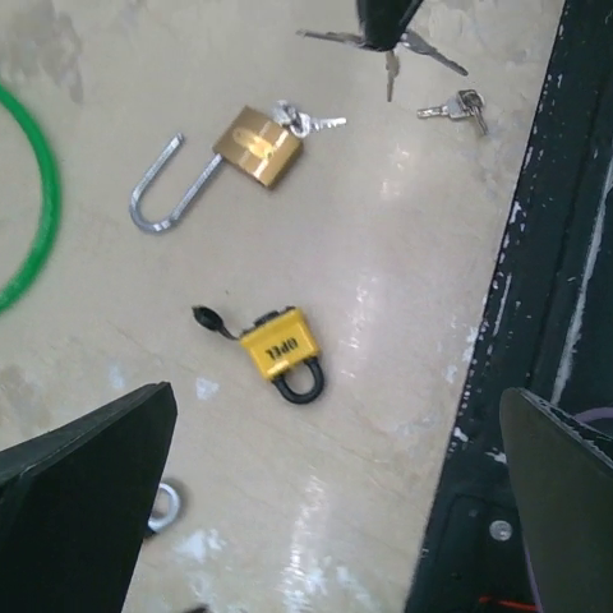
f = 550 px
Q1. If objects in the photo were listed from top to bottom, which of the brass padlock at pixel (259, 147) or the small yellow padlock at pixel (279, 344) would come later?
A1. The small yellow padlock

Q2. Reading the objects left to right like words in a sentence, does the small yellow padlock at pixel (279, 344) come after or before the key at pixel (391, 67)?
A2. Before

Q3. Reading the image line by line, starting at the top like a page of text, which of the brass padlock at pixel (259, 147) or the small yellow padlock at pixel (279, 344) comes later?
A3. The small yellow padlock

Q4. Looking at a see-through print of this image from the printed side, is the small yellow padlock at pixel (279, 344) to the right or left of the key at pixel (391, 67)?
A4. Left

